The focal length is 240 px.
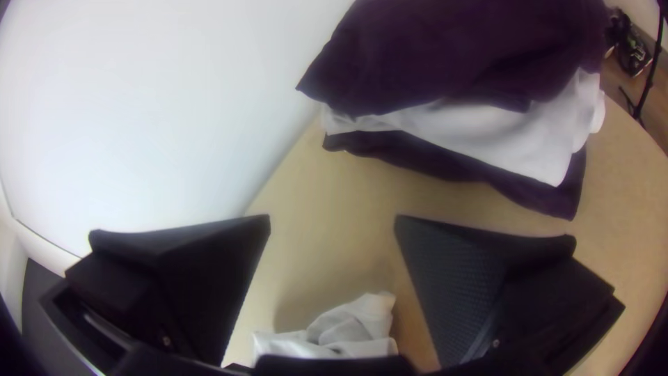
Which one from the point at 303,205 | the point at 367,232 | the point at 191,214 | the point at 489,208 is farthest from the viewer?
the point at 191,214

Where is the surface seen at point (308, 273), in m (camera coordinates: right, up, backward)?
(-0.039, -0.170, -0.326)

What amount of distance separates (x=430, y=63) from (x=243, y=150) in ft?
1.87

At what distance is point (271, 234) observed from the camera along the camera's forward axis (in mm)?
430

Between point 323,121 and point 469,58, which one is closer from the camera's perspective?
point 469,58

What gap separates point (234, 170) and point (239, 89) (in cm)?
24.6

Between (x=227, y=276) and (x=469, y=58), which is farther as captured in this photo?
(x=469, y=58)

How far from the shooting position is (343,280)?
278 mm

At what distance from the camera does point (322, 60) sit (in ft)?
0.80

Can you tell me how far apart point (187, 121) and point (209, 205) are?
30.5 cm

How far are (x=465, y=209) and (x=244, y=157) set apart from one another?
57.9 cm

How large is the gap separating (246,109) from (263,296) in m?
0.43

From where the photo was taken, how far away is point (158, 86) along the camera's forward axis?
1.399 ft

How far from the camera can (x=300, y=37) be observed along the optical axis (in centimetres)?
50.5

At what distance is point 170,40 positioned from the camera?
38.2 cm

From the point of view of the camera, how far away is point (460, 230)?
6.9cm

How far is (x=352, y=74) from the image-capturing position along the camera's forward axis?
0.21 meters

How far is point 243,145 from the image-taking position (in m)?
0.61

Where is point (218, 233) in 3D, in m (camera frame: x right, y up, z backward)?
(-0.038, -0.024, -0.069)

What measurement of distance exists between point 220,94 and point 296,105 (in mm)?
198

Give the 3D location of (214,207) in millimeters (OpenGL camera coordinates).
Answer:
(-391, -155, -699)

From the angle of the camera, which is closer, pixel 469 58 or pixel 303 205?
pixel 469 58

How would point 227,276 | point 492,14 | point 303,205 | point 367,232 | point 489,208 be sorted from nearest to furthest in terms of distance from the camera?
point 227,276 < point 492,14 < point 489,208 < point 367,232 < point 303,205
